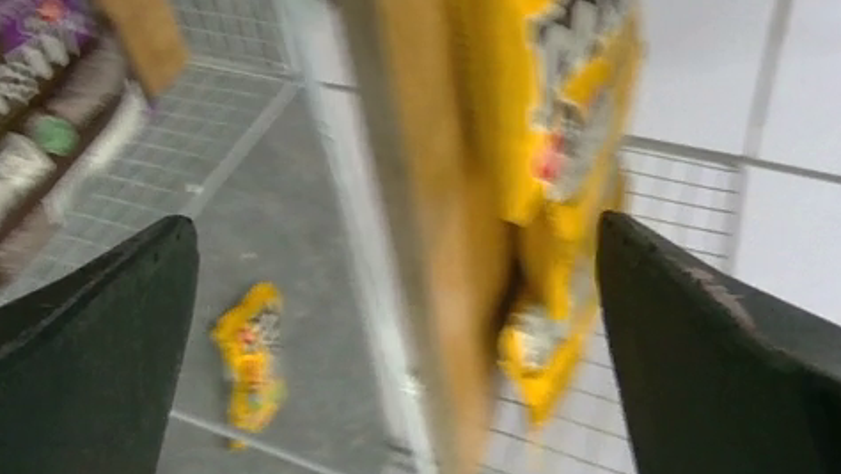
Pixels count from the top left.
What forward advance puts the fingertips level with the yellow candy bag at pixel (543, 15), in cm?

4cm.

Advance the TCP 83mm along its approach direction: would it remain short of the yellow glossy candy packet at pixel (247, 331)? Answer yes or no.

Yes.

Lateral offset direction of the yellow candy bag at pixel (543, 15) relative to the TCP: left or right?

Right.

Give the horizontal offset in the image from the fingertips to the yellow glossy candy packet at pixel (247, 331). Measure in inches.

4in to the left.

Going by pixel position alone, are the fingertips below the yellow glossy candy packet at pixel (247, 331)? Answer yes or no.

No.

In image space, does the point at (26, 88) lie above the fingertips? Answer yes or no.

Yes.

